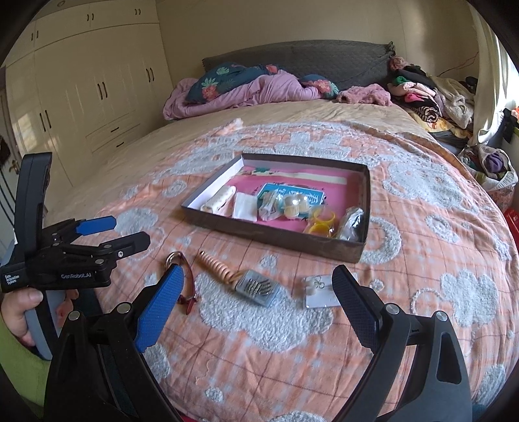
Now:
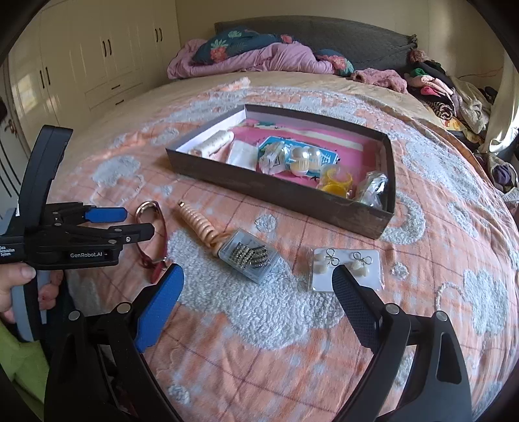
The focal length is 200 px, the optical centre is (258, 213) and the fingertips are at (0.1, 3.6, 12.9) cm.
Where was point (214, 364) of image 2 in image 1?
[240, 367]
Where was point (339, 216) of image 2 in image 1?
[324, 250]
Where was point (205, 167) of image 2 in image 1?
[216, 220]
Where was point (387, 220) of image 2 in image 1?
[362, 248]
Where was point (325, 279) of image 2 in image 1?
[315, 298]
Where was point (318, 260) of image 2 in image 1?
[309, 285]
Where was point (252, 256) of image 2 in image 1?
[260, 287]
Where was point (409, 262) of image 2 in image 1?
[385, 277]
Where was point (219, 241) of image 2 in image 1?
[235, 279]
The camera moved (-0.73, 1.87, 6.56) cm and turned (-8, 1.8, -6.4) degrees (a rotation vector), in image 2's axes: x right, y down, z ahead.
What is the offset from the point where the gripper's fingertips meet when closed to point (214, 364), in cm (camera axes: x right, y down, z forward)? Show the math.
In image 1: (240, 367)
Lens distortion: too large to triangulate
Estimated depth ~ 11.7 cm
Right of the camera ~ -3.3 cm
Down from the camera ~ 11.6 cm
Offset = (right, down, depth) - fingertips = (-3.3, 11.6, 11.7) - (0.1, 3.6, 12.9) = (-3.4, 8.0, -1.2) cm
Would closing now pinch that exact spot? no
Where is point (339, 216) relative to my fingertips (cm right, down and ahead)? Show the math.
In image 1: (324, 250)
Lens distortion: small
Without the rotation = (324, 250) rotated by (8, -1.8, 6.4) degrees = (313, 228)
Shift in x = 313 - 339 = -26 px
Pixels from centre = 313 - 258 = 55 px
Depth = (focal length * move right - pixels from centre * move ahead) / shift = (200 * (-0.73) - 55 * 6.56) / (-26) = (-146 - 360.8) / (-26) = -506.8 / (-26) = 19.5 cm
Right of the camera ~ 8.4 cm
Down from the camera ~ 0.3 cm
Offset = (right, down, depth) - fingertips = (8.4, 0.3, 19.5) - (0.1, 3.6, 12.9) = (8.3, -3.3, 6.6) cm
Would closing now pinch that exact spot? no
